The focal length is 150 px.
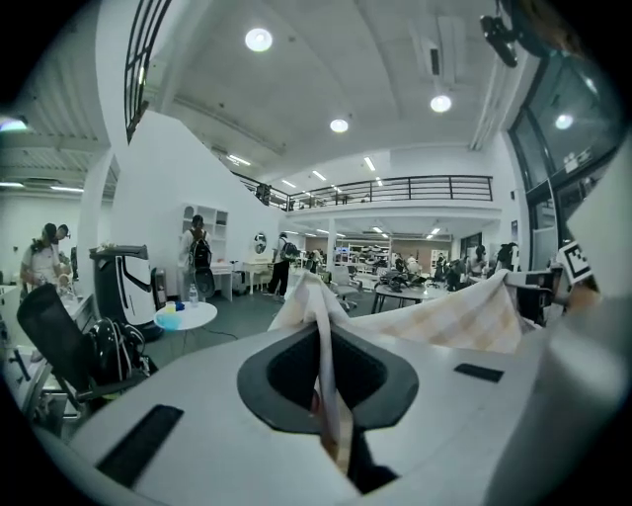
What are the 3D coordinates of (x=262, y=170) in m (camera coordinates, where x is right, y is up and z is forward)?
(-3.104, 4.345, 7.171)

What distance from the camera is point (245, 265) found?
342.8 cm

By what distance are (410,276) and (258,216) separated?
3.770 meters

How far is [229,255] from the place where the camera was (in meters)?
3.156

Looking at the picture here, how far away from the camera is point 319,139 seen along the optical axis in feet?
17.327

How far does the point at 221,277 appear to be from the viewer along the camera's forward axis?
9.898 ft

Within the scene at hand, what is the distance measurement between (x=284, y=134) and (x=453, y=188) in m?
6.297

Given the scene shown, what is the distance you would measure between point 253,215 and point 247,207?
0.287 metres

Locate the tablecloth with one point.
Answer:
(445, 314)

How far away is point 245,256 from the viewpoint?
356.3 cm

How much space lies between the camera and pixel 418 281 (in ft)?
6.638

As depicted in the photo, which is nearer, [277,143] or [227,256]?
[227,256]

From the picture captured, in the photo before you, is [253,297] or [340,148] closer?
[253,297]

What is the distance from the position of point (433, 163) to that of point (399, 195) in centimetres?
156.7

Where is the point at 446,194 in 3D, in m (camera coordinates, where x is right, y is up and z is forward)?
(3.733, 1.675, 3.448)

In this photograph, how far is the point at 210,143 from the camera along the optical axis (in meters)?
4.892

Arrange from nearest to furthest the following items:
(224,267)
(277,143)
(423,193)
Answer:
(224,267)
(423,193)
(277,143)

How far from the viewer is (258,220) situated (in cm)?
383.8
